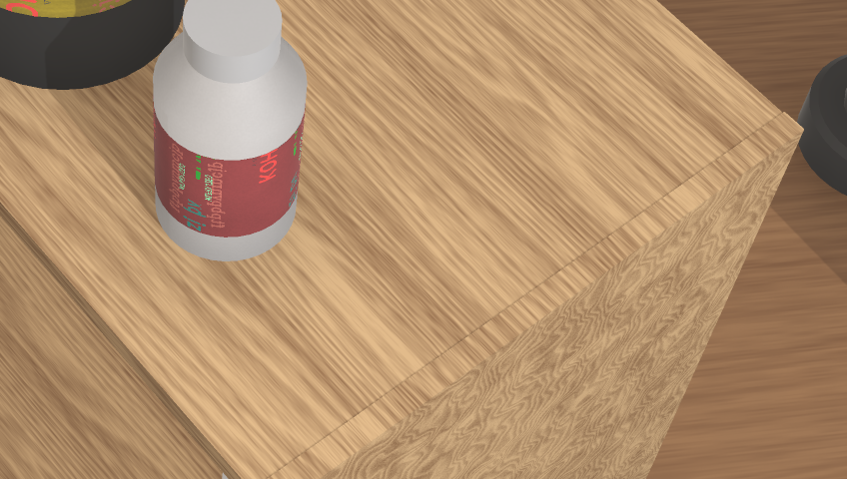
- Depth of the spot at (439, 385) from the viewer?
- It's 0.63 metres away.
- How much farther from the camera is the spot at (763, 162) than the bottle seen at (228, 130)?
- Around 0.11 metres deeper.
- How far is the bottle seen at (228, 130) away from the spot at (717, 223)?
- Roughly 0.21 metres.
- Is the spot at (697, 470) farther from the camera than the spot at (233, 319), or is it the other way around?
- The spot at (697, 470) is the more distant one.
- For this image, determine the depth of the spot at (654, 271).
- Roughly 0.70 metres from the viewpoint.
